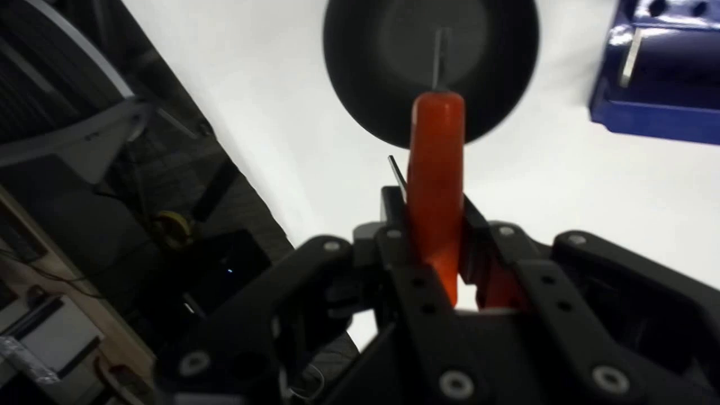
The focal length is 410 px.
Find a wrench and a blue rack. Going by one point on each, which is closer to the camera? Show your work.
Wrench: pixel (438, 148), depth ≈ 14.5 cm
Blue rack: pixel (675, 73), depth ≈ 33.9 cm
Depths: 14.5 < 33.9
Answer: wrench
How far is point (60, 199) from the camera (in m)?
1.500
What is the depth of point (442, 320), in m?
0.083
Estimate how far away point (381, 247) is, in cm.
11.8
